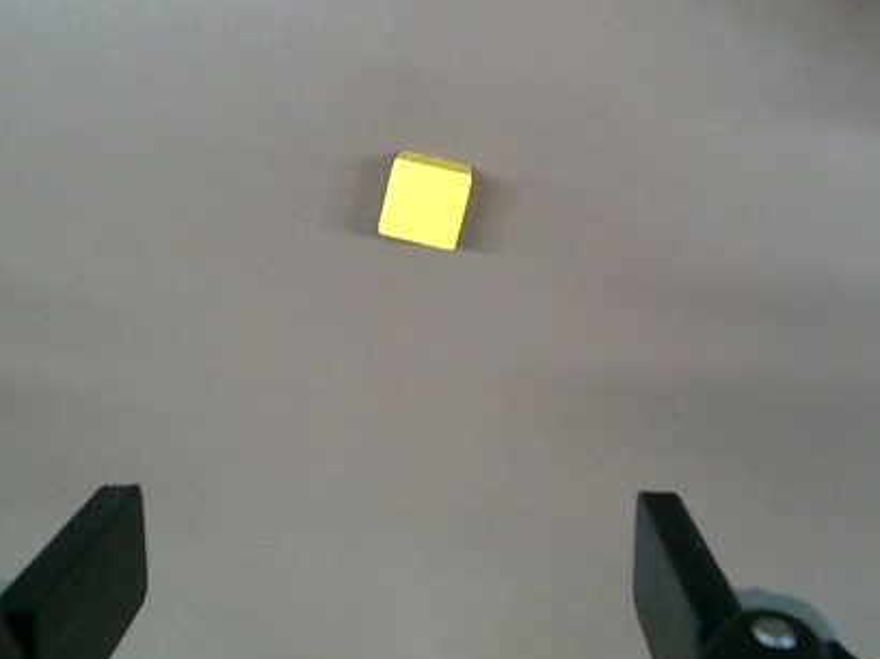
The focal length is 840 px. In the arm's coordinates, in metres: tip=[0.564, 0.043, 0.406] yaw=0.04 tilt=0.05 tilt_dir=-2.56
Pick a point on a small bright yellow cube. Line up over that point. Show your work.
Small bright yellow cube: at (427, 195)
Going straight down, the gripper lands at: (454, 222)
Error right in the image ≈ -0.017 m
Error up in the image ≈ 0.017 m
Image right, in the arm's axes = (cos(yaw), sin(yaw)) = (cos(0.04), sin(0.04)) = (0.999, 0.040)
Image up, in the arm's axes = (-sin(yaw), cos(yaw)) = (-0.040, 0.999)
Move = error right × image right + error up × image up = -0.017 × (0.999, 0.040) + 0.017 × (-0.040, 0.999) = (-0.018, 0.016) m
New position = tip + move = (0.564, 0.043) + (-0.018, 0.016) = (0.546, 0.059) m
Distance to move = √((-0.018)² + 0.016²) = 0.024 m
Lined up before the move (within 0.02 m)? 0.024 ≥ 0.02, so no
